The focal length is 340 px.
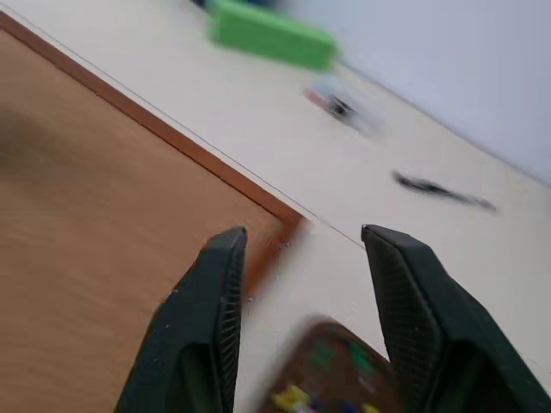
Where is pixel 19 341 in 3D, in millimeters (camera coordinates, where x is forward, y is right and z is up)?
(150, -113, -60)

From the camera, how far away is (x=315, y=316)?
224 millimetres

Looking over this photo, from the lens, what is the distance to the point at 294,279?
0.787 ft

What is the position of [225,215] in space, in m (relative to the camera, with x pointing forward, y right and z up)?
(0.244, -0.033, -0.007)

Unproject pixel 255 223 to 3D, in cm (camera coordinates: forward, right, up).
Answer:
(24.9, -1.1, -1.2)

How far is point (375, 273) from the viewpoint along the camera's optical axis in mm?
94

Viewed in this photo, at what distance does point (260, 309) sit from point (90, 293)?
0.10 m

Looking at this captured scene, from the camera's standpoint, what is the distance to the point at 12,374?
0.14m

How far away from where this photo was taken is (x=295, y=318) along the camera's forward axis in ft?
0.71

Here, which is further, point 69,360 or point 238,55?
point 238,55

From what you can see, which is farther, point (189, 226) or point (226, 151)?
point (226, 151)

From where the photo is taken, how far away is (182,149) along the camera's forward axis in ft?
0.89

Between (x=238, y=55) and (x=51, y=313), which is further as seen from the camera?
(x=238, y=55)

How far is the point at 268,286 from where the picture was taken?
22.8 cm

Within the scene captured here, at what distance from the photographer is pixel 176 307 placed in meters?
0.06

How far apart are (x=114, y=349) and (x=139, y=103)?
0.731 ft

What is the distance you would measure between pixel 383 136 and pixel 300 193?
0.20 metres

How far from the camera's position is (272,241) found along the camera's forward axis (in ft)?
0.79

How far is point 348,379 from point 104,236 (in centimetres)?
16.5

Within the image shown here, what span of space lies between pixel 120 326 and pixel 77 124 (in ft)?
0.53

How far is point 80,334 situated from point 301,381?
0.381 feet

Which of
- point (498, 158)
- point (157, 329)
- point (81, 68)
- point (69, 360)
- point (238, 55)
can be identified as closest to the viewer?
point (157, 329)

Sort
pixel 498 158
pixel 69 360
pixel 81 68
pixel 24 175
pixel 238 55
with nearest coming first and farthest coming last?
pixel 69 360
pixel 24 175
pixel 81 68
pixel 238 55
pixel 498 158
